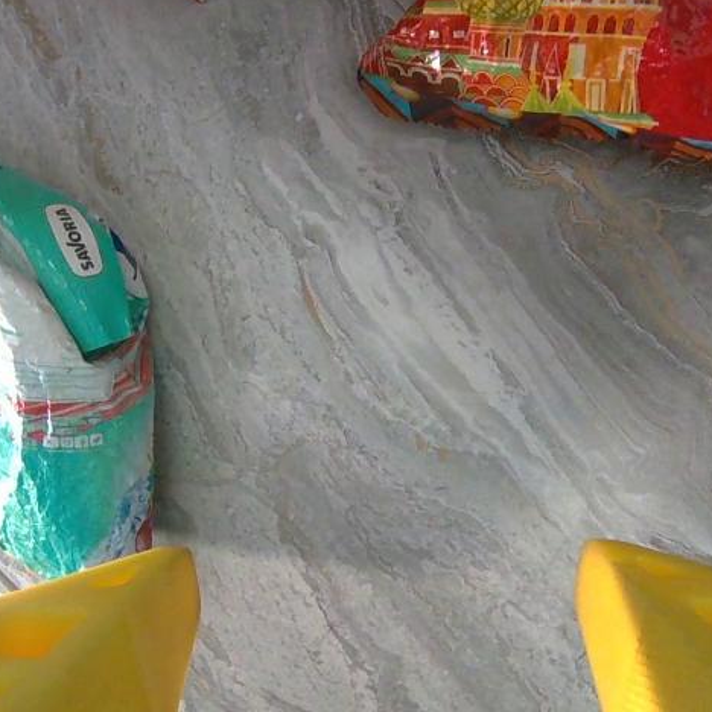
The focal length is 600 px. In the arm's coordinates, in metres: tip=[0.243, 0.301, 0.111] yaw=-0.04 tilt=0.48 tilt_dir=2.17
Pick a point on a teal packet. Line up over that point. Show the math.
Teal packet: at (29, 300)
Spot straight below the gripper: (476, 441)
Offset right in the picture ≈ -0.111 m
Offset up in the picture ≈ 0.046 m
Picture right, in the arm's axes = (cos(yaw), sin(yaw)) = (cos(-0.04), sin(-0.04)) = (0.999, -0.040)
Picture up, in the arm's axes = (-sin(yaw), cos(yaw)) = (0.040, 0.999)
Move = offset right × picture right + offset up × picture up = -0.111 × (0.999, -0.040) + 0.046 × (0.040, 0.999) = (-0.109, 0.050) m
New position = tip + move = (0.243, 0.301) + (-0.109, 0.050) = (0.134, 0.351) m
Length of the move = √((-0.109)² + 0.050²) = 0.120 m
Lined up before moving (within 0.02 m)? 0.120 ≥ 0.02, so no
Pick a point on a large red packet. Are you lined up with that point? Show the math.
Large red packet: at (694, 69)
Spot straight below the gripper: (476, 441)
Offset right in the picture ≈ 0.052 m
Offset up in the picture ≈ 0.089 m
Picture right, in the arm's axes = (cos(yaw), sin(yaw)) = (cos(-0.04), sin(-0.04)) = (0.999, -0.040)
Picture up, in the arm's axes = (-sin(yaw), cos(yaw)) = (0.040, 0.999)
Move = offset right × picture right + offset up × picture up = 0.052 × (0.999, -0.040) + 0.089 × (0.040, 0.999) = (0.056, 0.087) m
New position = tip + move = (0.243, 0.301) + (0.056, 0.087) = (0.299, 0.388) m
Length of the move = √(0.056² + 0.087²) = 0.103 m
Lined up (within 0.02 m)? 0.103 ≥ 0.02, so no
